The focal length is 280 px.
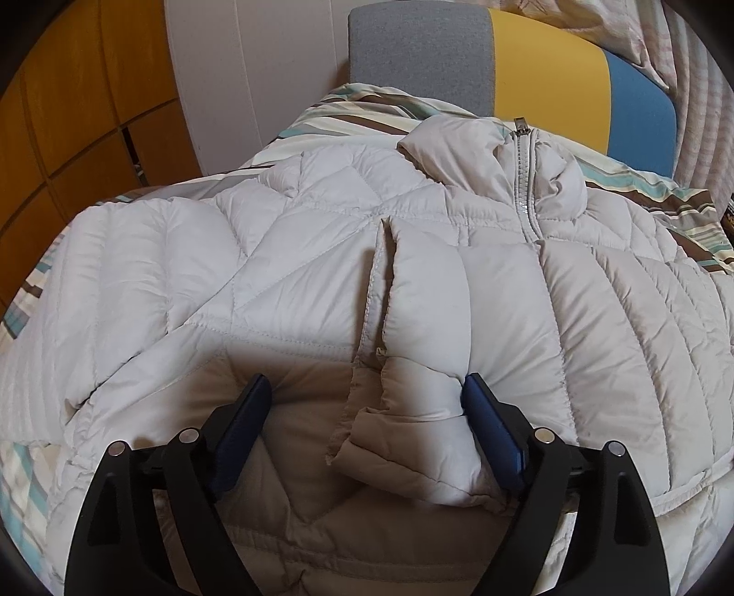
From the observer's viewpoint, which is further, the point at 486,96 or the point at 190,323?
the point at 486,96

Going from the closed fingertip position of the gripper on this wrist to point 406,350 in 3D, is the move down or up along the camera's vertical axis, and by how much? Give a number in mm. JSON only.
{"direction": "up", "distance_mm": 21}

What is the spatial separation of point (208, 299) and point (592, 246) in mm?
225

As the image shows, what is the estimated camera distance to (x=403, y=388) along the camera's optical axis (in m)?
0.086

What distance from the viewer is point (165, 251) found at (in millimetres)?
123

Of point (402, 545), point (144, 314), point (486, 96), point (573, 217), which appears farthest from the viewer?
point (486, 96)

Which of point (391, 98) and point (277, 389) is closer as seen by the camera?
point (277, 389)

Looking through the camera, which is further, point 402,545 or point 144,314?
point 144,314

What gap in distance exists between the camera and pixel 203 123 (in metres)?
0.991

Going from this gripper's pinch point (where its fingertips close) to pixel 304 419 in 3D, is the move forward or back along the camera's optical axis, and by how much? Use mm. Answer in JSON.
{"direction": "back", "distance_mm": 30}

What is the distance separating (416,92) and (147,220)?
0.698 m

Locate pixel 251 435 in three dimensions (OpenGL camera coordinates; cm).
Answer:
(-3.9, -4.3, -8.4)

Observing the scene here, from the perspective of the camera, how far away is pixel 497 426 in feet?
0.243

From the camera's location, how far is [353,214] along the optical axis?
15.0 cm

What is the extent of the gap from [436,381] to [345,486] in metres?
0.050

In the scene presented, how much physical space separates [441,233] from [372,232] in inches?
1.42

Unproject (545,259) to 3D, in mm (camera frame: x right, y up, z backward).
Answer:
(98, 27, -133)

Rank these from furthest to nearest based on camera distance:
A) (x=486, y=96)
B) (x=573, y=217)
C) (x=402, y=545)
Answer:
(x=486, y=96)
(x=573, y=217)
(x=402, y=545)

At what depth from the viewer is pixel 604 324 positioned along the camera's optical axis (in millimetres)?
107

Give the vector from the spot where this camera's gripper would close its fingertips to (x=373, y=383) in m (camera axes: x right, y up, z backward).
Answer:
(0.002, 0.009, 0.034)

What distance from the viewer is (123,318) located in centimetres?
9.8

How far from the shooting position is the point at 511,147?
15.6 centimetres

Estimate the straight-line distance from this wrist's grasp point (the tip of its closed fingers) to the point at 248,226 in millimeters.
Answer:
104

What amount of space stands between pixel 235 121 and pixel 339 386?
1378 mm

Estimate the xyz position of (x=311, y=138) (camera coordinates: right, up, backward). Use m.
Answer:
(-0.087, 0.263, -0.378)

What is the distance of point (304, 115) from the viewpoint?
0.489 metres

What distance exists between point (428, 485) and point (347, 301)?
0.073 meters
